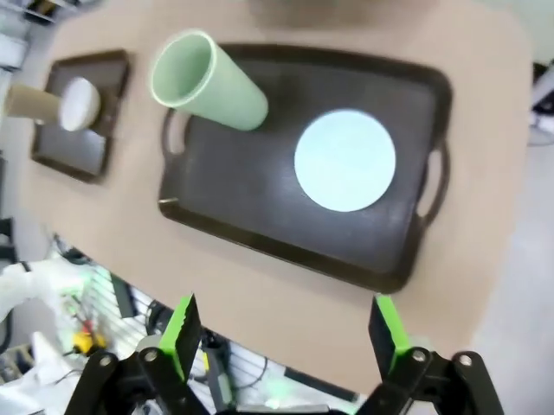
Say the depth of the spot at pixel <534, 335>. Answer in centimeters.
97.5 cm
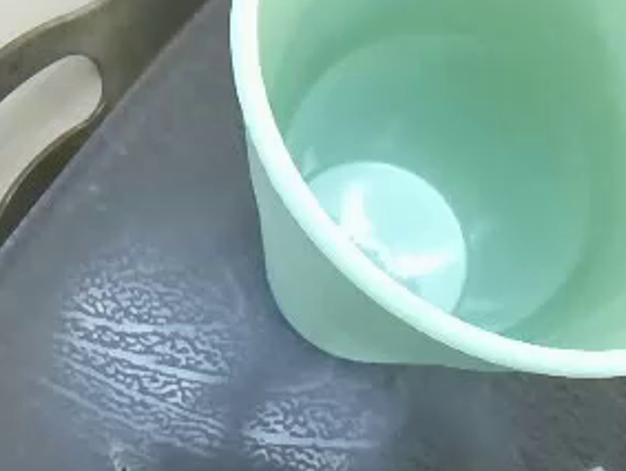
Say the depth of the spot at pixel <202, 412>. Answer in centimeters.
24.0 cm
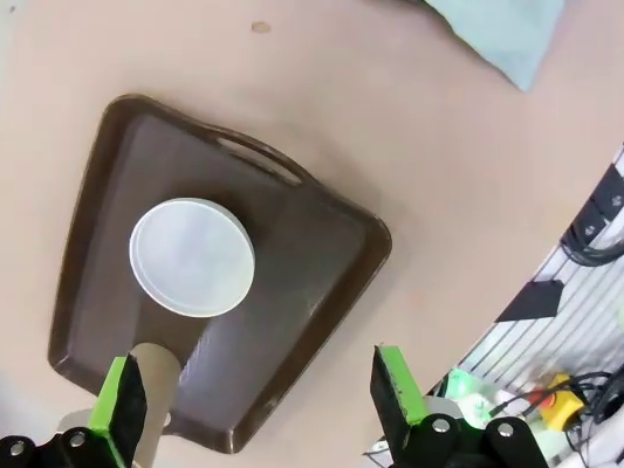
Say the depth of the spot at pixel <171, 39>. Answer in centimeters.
33.2 cm
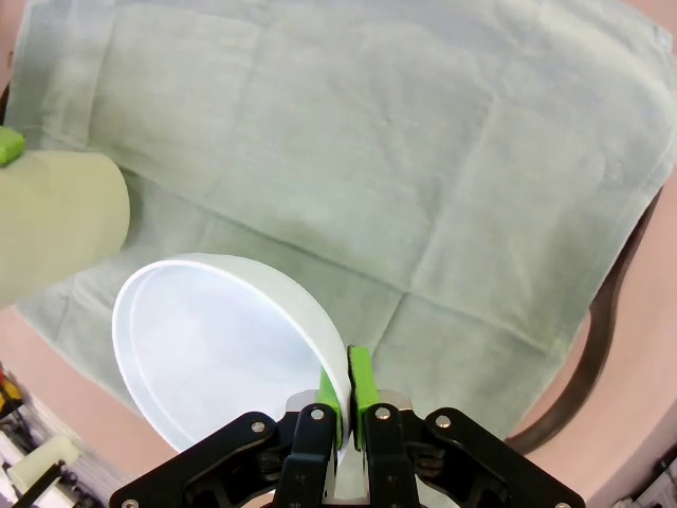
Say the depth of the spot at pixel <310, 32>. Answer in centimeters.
15.4 cm
